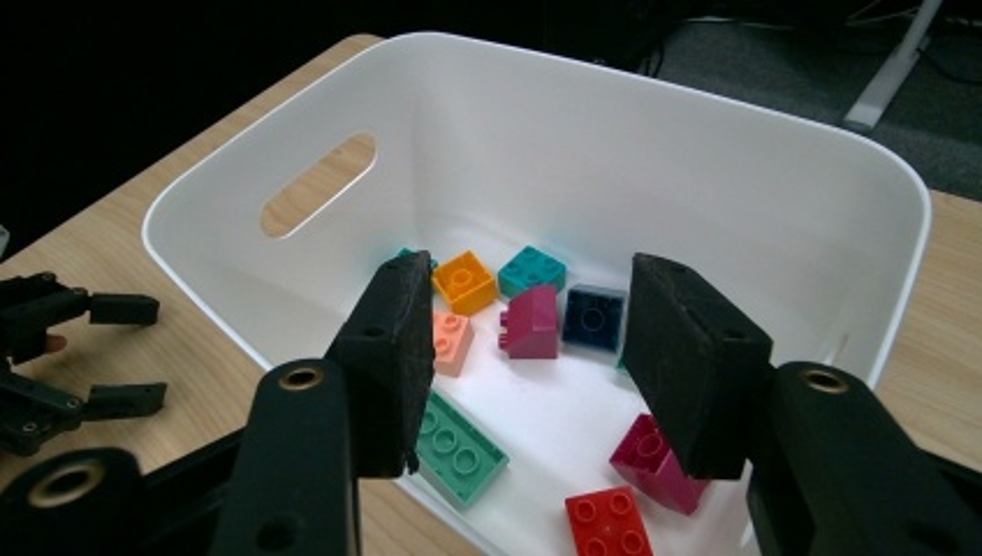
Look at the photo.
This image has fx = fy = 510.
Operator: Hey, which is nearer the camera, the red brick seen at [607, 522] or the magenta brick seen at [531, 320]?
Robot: The red brick, I think.
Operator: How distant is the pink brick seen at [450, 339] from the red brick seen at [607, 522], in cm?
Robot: Approximately 12.5 centimetres.
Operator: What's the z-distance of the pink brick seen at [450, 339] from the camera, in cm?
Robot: I'd estimate 29.1 centimetres.
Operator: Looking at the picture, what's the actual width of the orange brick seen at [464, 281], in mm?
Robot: Looks like 33 millimetres.
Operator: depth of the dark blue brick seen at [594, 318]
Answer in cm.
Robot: Roughly 29.1 centimetres.
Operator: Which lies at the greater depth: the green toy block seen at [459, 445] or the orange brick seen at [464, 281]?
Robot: I think the orange brick.
